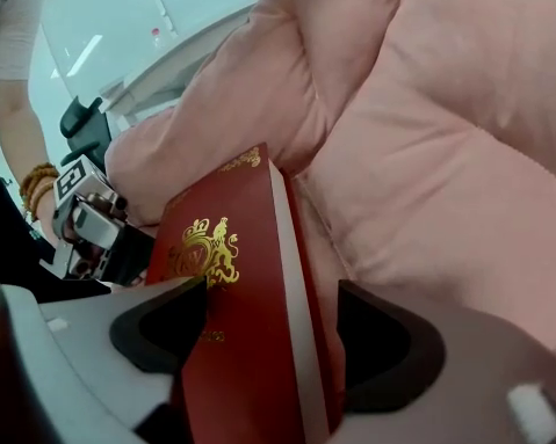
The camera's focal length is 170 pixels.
camera to the red book seen at x=243, y=311 distance pls
Round it. Answer in a sentence. Answer: That's 0.09 m.
Depth-wise, the surface at x=431, y=263 or the surface at x=356, y=59: which comes first? Answer in a sentence. Answer: It looks like the surface at x=431, y=263 is nearer.
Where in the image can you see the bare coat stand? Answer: I don't see any bare coat stand in this image.
